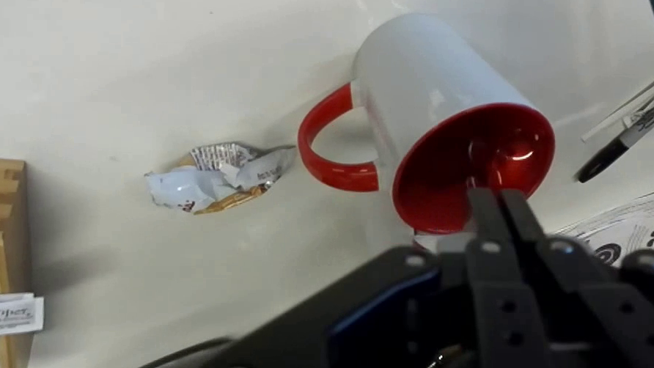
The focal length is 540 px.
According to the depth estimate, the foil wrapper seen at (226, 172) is 32.0 centimetres from the camera.
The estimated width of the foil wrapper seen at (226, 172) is 4.1 centimetres.
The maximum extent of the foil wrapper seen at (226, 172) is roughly 8.8 centimetres.
